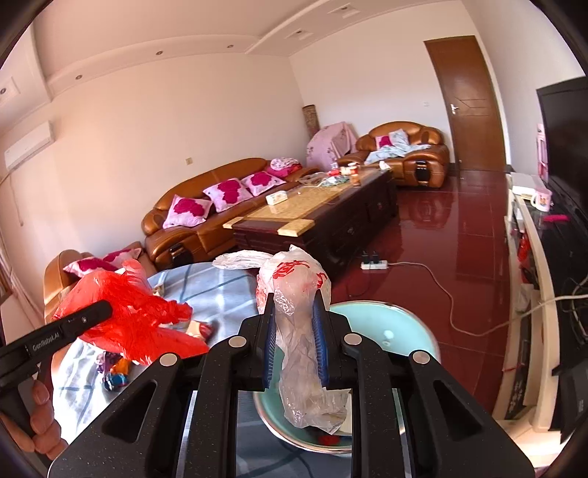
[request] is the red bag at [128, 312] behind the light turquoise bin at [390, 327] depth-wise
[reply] No.
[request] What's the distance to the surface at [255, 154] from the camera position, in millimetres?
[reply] 3365 mm.
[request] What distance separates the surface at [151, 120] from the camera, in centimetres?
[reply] 227.9 cm.
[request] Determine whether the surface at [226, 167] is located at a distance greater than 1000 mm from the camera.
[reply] Yes.
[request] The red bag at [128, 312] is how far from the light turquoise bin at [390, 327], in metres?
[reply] 0.325 m.
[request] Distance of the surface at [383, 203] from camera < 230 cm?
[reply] Yes.
